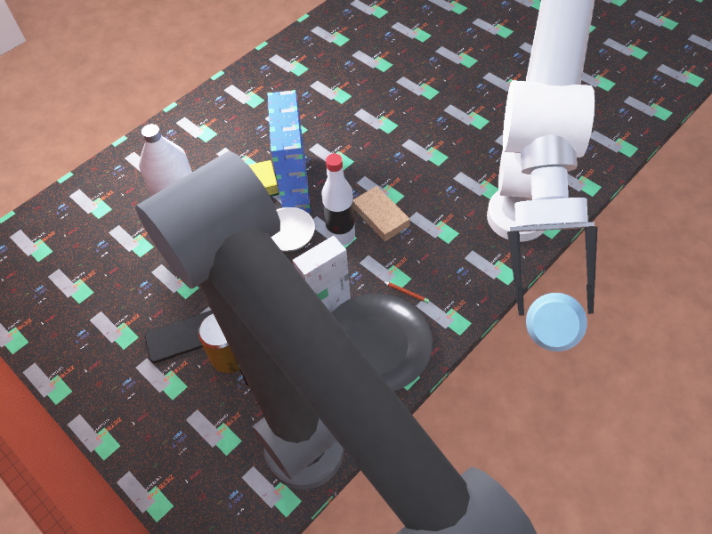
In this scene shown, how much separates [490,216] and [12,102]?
205.4 cm

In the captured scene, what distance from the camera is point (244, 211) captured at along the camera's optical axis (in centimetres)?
68.7

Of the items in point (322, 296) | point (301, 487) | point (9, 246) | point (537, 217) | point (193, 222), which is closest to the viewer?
point (193, 222)

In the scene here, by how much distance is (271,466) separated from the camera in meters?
1.13

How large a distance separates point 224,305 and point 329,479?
0.50 m

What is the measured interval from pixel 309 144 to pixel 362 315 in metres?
0.48

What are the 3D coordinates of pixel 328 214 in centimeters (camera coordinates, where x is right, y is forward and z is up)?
(-5.4, 133.9, 10.4)

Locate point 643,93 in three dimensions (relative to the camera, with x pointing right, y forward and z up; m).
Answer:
(0.693, 1.633, 0.417)

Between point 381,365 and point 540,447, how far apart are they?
74.5 centimetres

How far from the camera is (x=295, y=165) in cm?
133.9

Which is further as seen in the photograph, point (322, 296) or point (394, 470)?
point (322, 296)

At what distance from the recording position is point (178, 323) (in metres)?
1.32

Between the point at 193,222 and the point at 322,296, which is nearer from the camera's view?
the point at 193,222

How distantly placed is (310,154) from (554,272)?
3.035 ft

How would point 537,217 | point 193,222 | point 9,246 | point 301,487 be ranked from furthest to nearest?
point 9,246 > point 301,487 > point 537,217 > point 193,222

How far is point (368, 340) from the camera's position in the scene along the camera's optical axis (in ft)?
4.23

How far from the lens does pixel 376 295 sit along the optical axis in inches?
52.33

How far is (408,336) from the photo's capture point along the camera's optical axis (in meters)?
1.29

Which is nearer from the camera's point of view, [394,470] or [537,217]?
[394,470]

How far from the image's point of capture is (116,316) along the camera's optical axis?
4.411 feet

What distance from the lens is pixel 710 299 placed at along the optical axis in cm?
201.2

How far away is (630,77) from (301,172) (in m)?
0.89

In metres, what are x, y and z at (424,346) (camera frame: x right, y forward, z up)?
(0.127, 1.267, -0.149)
